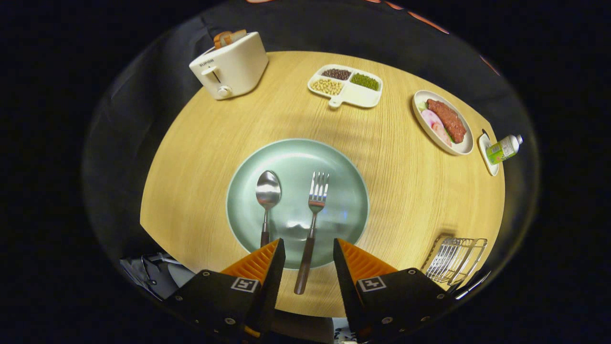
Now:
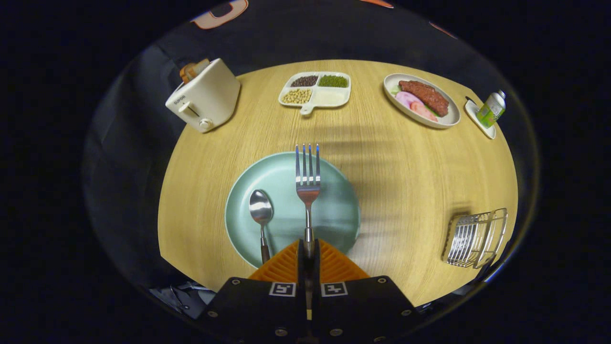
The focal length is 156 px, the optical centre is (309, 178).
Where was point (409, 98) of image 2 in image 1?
[433, 118]
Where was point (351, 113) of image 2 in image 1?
[376, 117]
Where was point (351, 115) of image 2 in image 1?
[376, 119]
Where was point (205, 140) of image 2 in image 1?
[218, 108]
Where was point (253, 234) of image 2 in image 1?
[254, 216]
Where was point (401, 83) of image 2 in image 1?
[429, 101]
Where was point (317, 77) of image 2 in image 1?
[350, 73]
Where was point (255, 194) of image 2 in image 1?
[265, 174]
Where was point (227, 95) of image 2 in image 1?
[255, 68]
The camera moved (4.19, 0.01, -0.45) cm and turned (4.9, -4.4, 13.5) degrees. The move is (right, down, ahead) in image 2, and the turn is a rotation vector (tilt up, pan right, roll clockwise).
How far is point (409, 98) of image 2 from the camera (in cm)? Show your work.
Match in image 1: (433, 118)
Lens distortion: too large to triangulate
Estimated depth: about 26.1 cm
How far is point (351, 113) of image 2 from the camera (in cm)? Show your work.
Match in image 1: (376, 117)
Lens distortion: too large to triangulate
Estimated depth: about 29.6 cm
